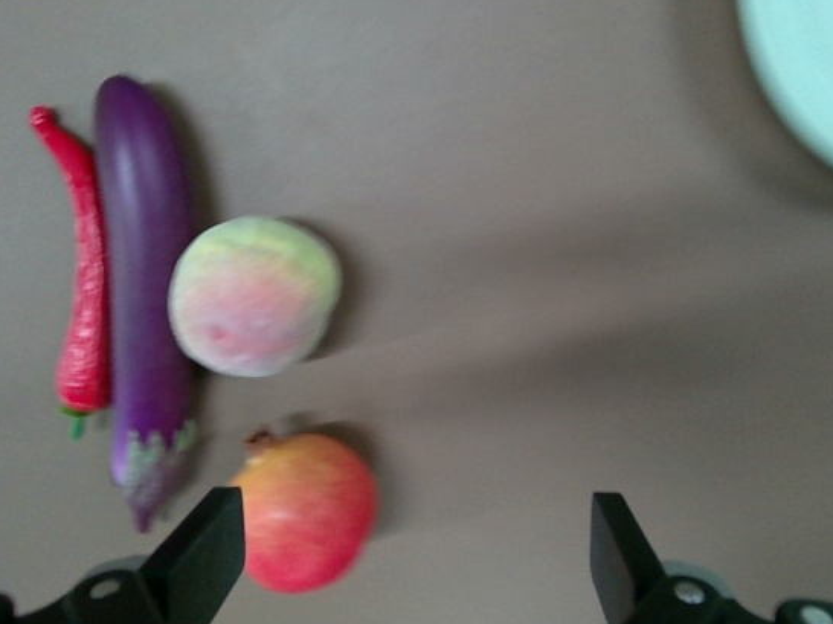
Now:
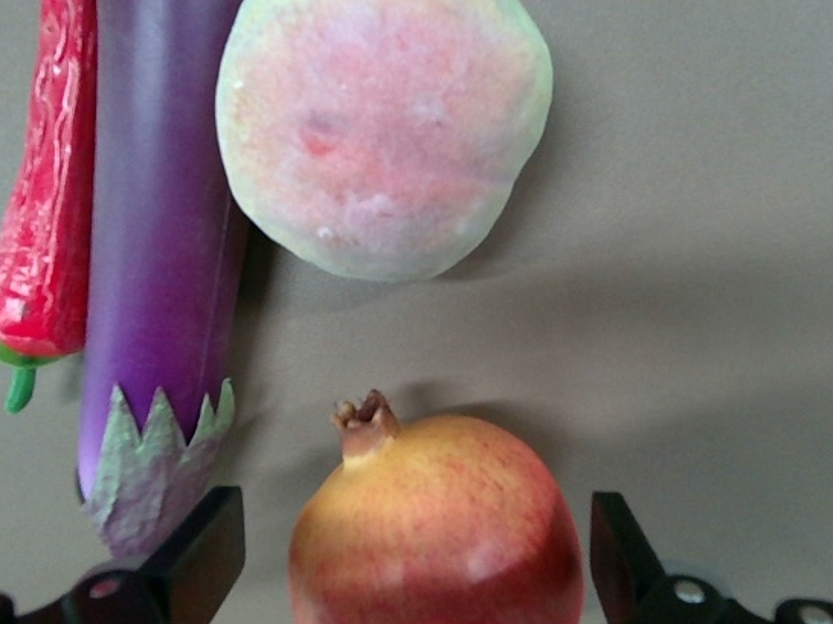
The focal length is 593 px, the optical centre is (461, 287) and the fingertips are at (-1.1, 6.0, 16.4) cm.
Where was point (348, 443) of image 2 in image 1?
[249, 452]
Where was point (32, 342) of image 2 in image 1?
[83, 405]
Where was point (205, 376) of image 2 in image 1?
[178, 419]
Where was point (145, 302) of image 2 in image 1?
[142, 388]
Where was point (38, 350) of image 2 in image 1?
[86, 409]
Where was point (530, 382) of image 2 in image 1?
[355, 410]
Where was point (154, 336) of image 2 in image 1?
[149, 403]
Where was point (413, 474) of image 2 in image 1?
[277, 468]
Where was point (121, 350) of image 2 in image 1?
[131, 411]
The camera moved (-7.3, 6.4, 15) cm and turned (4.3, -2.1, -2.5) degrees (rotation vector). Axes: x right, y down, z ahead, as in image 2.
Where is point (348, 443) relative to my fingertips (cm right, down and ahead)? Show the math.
Same point in image 1: (249, 452)
Lens distortion: small
Corrected for the turn = (249, 452) rotated by (-4.3, 2.1, 2.5) degrees = (261, 489)
Disparity in x = 261 - 348 = -87 px
Pixels from centre = 261 - 461 = -200 px
Depth = (focal length · move right - pixels from centre · move ahead) / disparity = (593 · (-7.3) - (-200) · 15) / (-87) = (-4328.9 - (-3000)) / (-87) = -1328.9 / (-87) = 15.3 cm
Right of the camera = (x - centre x) · depth / focal length = (348 - 461) · 15.3 / 593 = -2.9 cm
Down from the camera = (y - centre y) · depth / focal length = (443 - 287) · 15.3 / 593 = 4.0 cm
From the fingertips = (right, down, depth) - fingertips = (-2.9, 4.0, 15.3) - (-1.1, 6.0, 16.4) = (-1.8, -2.0, -1.1) cm
Between the fingers? no
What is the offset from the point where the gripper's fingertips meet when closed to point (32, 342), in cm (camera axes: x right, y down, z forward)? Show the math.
Same point in image 1: (83, 405)
Lens distortion: small
Corrected for the turn = (83, 405) rotated by (-4.3, 2.1, 2.5) degrees = (101, 433)
Disparity in y = 433 - 342 = 91 px
Pixels from centre = 433 - 287 = 146 px
Depth = (focal length · move down - pixels from centre · move ahead) / disparity = (593 · 6.4 - 146 · 15) / 91 = (3795.2 - 2190) / 91 = 1605.2 / 91 = 17.6 cm
Right of the camera ≈ -12.9 cm
Down from the camera ≈ 1.7 cm
From the fingertips = (right, down, depth) - fingertips = (-12.9, 1.7, 17.6) - (-1.1, 6.0, 16.4) = (-11.8, -4.3, 1.2) cm
Between the fingers? no
